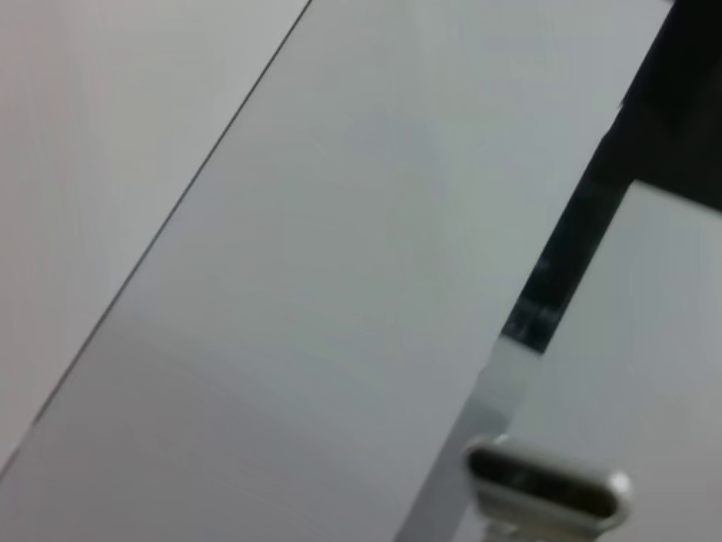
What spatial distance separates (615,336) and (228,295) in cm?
80.2

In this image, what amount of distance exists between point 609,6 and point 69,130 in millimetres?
643

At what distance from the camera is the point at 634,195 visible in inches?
62.59

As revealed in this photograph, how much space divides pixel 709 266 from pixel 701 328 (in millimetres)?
116

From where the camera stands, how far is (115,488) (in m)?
0.91

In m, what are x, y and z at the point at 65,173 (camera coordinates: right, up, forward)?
(-0.270, 0.089, 0.805)

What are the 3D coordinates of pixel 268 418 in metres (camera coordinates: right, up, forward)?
(-0.098, -0.155, 0.922)

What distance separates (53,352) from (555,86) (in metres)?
0.63

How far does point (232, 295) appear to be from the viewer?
3.107 feet

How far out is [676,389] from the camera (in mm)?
1449

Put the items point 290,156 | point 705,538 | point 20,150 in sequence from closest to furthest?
point 20,150 → point 290,156 → point 705,538

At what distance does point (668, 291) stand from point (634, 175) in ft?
10.65

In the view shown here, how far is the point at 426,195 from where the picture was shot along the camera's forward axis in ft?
3.22

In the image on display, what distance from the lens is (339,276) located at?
956 mm

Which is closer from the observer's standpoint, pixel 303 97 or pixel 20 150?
pixel 20 150

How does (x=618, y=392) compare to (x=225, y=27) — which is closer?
(x=225, y=27)

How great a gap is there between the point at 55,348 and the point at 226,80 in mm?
332

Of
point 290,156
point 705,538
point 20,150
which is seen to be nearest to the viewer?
point 20,150

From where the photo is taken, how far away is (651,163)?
436.7 cm

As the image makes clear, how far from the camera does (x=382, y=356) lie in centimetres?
93.7

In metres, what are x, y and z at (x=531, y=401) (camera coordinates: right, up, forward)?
(0.287, -0.220, 1.471)

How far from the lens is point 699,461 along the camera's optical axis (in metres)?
1.40
